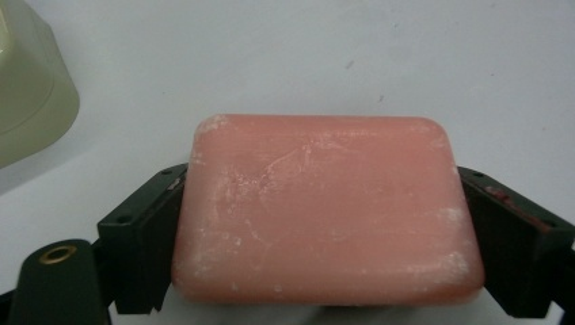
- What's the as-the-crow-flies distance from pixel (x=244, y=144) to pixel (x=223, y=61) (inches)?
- about 3.1 inches
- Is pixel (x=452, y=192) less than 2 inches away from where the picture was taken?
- nope
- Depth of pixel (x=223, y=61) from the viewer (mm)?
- about 134 millimeters
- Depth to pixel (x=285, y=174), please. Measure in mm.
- about 68 millimeters
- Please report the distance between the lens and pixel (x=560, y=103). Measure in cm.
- about 12.3 centimeters
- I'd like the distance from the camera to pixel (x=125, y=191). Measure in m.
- about 0.107 meters
